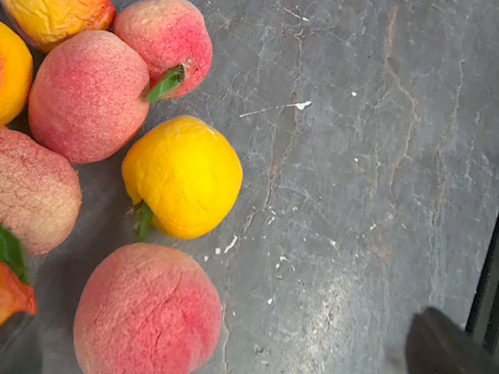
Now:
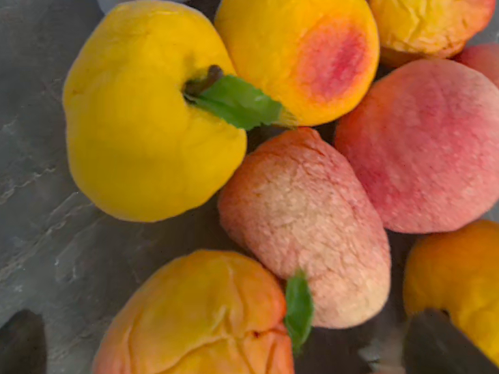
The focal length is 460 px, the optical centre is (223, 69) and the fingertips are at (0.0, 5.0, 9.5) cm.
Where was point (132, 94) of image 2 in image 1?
out of view
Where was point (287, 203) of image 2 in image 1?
out of view
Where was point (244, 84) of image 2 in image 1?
out of view
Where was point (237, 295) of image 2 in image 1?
out of view
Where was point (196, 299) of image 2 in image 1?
out of view
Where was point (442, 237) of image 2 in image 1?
[127, 148]
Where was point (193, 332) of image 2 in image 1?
out of view
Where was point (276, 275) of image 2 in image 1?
out of view
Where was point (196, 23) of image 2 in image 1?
out of view
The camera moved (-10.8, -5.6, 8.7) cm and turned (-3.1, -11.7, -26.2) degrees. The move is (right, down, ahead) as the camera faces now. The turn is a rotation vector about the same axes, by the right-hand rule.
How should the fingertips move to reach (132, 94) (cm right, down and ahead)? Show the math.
Same point in image 1: out of view, so can't triangulate
Depth ≈ 14.3 cm
Right of the camera = (x - centre x) · depth / focal length = (132 - 223) · 14.3 / 460 = -2.8 cm
Down from the camera = (y - centre y) · depth / focal length = (94 - 69) · 14.3 / 460 = 0.8 cm
From the fingertips = (right, down, depth) - fingertips = (-2.8, 0.8, 14.3) - (0.0, 5.0, 9.5) = (-2.8, -4.2, 4.8) cm
Between the fingers? no
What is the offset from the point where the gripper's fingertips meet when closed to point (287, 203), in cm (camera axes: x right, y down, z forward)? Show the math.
Same point in image 1: out of view, so can't triangulate
Depth ≈ 16.2 cm
Right of the camera ≈ 2.3 cm
Down from the camera ≈ 4.4 cm
From the fingertips = (right, down, depth) - fingertips = (2.3, 4.4, 16.2) - (0.0, 5.0, 9.5) = (2.3, -0.6, 6.7) cm
Between the fingers? no
